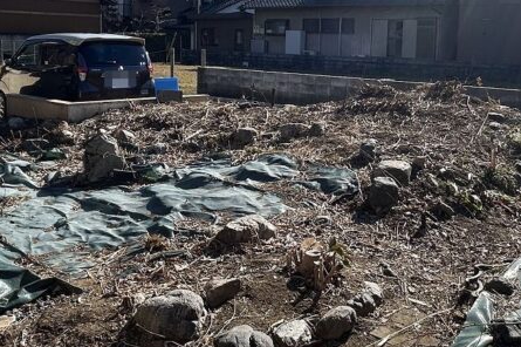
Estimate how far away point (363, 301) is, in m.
3.531
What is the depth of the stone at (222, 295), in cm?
346.1
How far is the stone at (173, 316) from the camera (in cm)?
310.7
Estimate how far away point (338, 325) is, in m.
3.201
